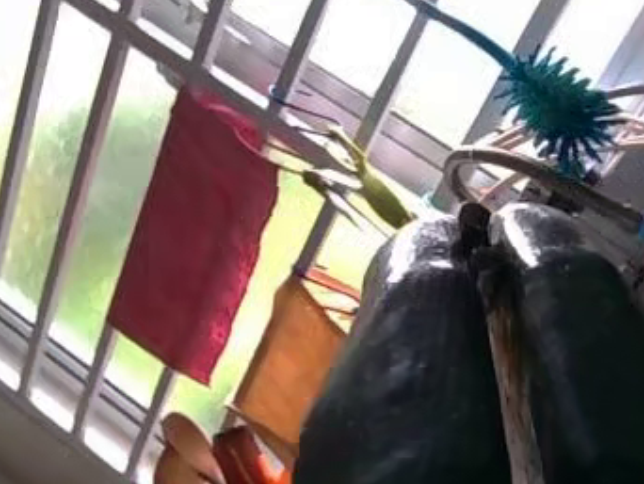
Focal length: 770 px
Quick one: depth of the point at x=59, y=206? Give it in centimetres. Its depth is about 107.4 cm.
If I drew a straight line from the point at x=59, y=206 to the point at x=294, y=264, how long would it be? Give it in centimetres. About 38.7 cm.
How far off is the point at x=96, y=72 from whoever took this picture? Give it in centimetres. Approximately 97.9 cm.
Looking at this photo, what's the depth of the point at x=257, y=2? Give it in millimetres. 866 mm or so.
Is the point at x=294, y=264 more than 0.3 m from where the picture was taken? yes
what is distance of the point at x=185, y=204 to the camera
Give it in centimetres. 91.5 cm from the camera.
